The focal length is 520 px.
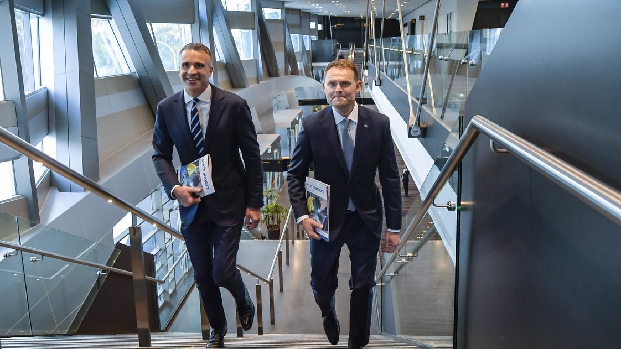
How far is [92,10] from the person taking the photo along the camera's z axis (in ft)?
38.1

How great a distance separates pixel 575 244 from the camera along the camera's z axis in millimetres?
1434

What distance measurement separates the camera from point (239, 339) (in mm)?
3558

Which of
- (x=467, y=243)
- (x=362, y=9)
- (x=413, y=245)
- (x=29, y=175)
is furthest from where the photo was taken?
(x=362, y=9)

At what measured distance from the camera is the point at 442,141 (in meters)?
4.53

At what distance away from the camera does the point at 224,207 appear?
2747 millimetres

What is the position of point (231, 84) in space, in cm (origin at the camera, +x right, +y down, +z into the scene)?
(-340, -386, 2221)

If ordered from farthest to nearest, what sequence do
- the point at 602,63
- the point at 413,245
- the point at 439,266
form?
1. the point at 413,245
2. the point at 439,266
3. the point at 602,63

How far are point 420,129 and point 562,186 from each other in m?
4.39

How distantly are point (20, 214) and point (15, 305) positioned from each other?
16.3ft

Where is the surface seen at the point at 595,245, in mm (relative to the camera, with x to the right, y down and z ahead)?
(718, 179, 1339)

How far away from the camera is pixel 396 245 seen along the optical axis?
287cm

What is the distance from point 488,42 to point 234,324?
4.94 meters

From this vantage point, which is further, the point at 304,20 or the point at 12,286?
the point at 304,20

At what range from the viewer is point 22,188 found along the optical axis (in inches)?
315

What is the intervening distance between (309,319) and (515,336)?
538cm

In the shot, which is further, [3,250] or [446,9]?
[446,9]

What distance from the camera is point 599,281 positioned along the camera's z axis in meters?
1.32

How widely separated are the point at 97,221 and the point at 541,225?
9.01 meters

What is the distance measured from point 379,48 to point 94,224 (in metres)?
7.10

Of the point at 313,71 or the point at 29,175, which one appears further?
the point at 313,71

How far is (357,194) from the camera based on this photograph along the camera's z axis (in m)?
2.69

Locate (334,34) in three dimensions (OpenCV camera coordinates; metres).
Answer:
(2.60, -15.64, 57.99)
